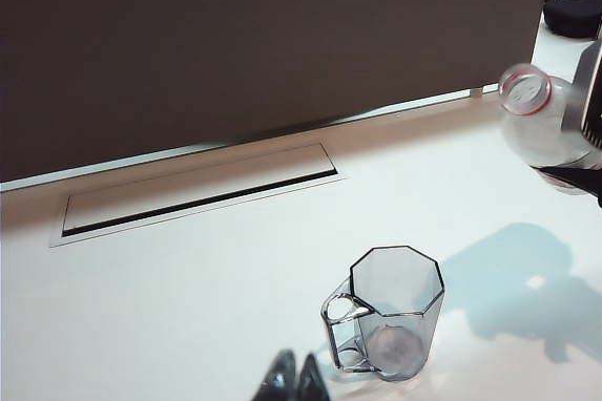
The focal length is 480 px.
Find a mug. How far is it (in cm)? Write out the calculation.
Position in the image: (393, 290)
Edges: (364, 372), (397, 246)
Span in pixels = √((397 - 364)² + (372 - 246)²) = 130 px
True span ≈ 11.8 cm
Distance from the camera = focal length × true span / span in pixels = 480 × 11.8 / 130 = 43.6 cm
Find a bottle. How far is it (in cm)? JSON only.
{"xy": [533, 96], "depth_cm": 31.5}
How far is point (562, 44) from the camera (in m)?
1.060
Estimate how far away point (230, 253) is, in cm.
57.7
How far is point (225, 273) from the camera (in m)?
0.552
